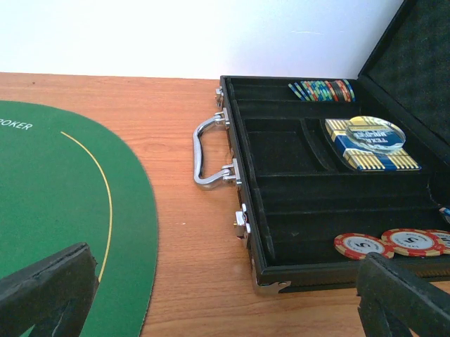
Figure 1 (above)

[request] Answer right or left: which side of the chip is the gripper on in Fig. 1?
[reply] left
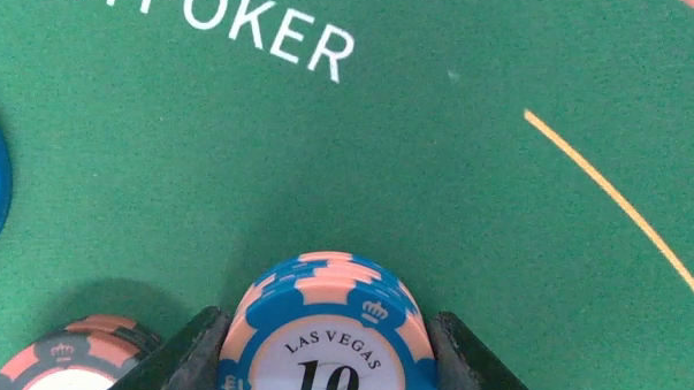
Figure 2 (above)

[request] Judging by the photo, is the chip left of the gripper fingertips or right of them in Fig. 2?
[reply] left
